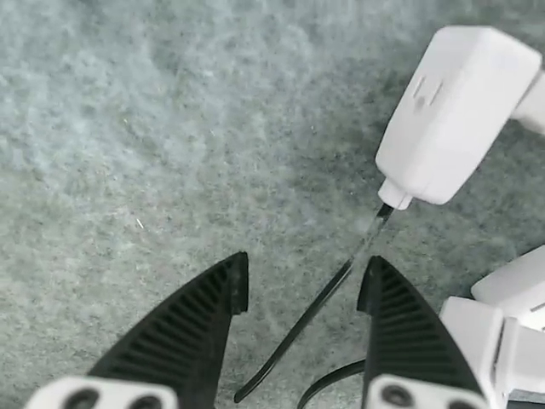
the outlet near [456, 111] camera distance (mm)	105
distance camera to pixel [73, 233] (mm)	159
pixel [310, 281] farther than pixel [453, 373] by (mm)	86
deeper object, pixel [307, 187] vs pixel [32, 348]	pixel [32, 348]
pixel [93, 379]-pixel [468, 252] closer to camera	pixel [93, 379]
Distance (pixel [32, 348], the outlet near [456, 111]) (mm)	210
